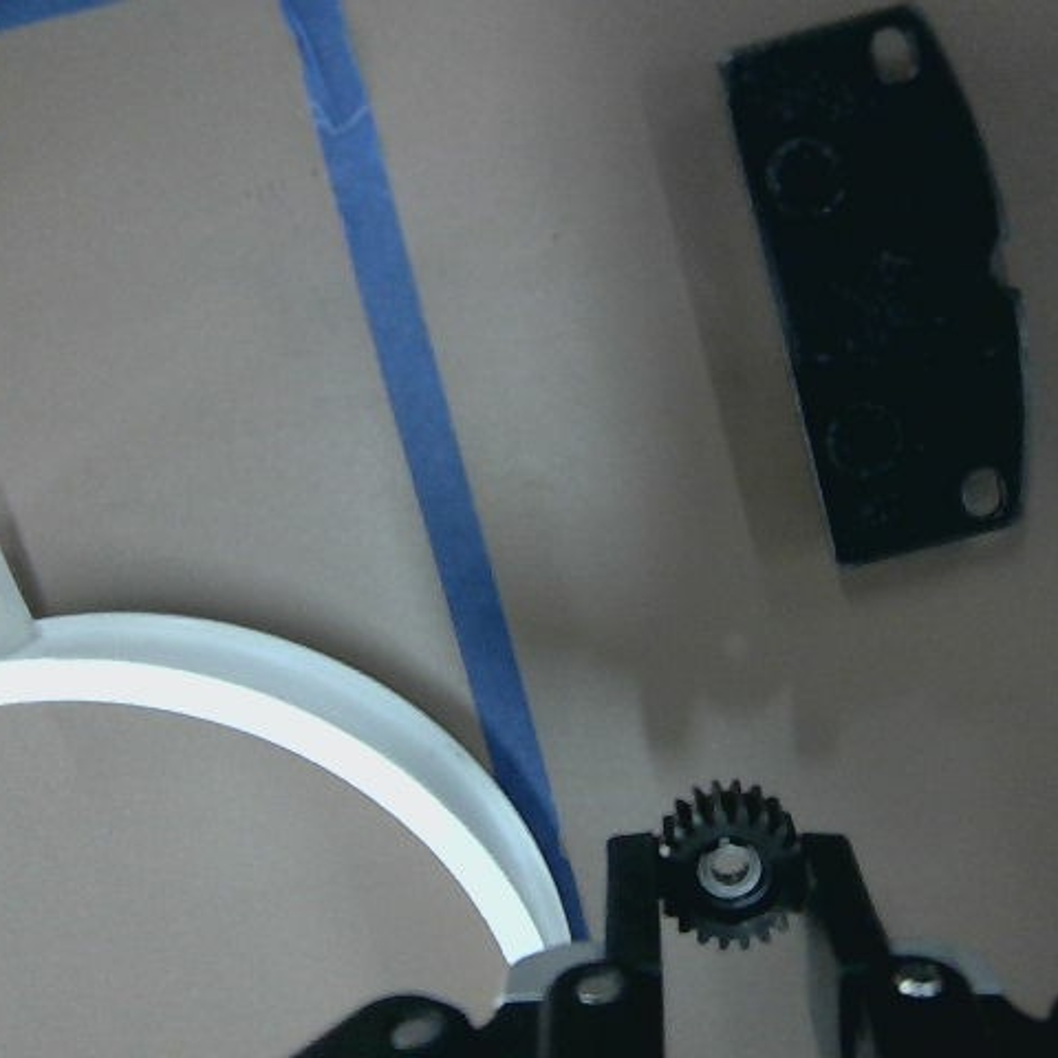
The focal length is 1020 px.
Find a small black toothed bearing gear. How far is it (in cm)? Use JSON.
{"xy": [732, 858], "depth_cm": 14.8}
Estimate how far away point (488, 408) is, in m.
0.187
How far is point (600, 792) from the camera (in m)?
0.202
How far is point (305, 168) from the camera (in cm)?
17.7
